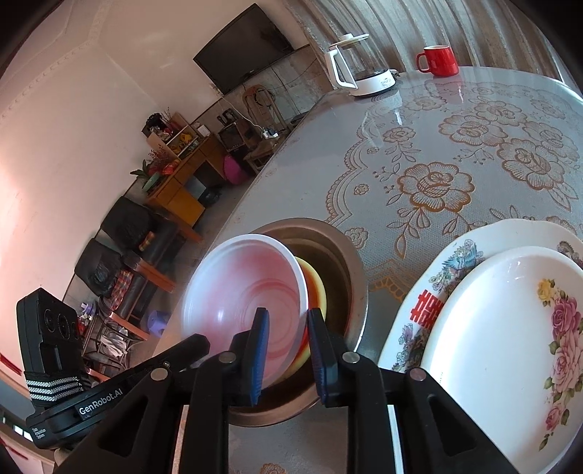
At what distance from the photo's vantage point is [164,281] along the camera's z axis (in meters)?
2.141

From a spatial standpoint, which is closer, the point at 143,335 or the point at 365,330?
the point at 365,330

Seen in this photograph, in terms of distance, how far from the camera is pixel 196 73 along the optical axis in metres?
1.706

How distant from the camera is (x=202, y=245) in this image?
7.687ft

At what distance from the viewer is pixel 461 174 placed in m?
0.180

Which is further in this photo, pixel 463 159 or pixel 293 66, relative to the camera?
pixel 293 66

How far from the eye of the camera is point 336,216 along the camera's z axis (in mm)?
250

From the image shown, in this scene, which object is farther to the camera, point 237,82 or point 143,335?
point 143,335

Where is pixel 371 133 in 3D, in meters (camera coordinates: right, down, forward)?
(0.144, -0.206, 0.321)

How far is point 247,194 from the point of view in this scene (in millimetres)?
424

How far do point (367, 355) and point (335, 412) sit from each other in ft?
0.161

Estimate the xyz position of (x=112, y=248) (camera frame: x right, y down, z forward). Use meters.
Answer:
(-2.111, -0.086, 2.126)

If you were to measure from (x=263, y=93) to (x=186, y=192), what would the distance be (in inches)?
56.08

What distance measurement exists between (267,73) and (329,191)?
2.053 metres

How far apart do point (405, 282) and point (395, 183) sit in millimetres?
126

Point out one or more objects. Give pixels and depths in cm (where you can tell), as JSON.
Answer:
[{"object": "lace-patterned round table", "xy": [455, 153]}, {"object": "white rose-patterned plate", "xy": [509, 346]}, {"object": "larger floral plate", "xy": [455, 255], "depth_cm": 11.0}, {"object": "red mug", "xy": [438, 60]}, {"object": "white-handled glass kettle", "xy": [360, 69]}]

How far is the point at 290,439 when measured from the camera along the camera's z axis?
0.131 metres

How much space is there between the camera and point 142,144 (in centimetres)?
224.5
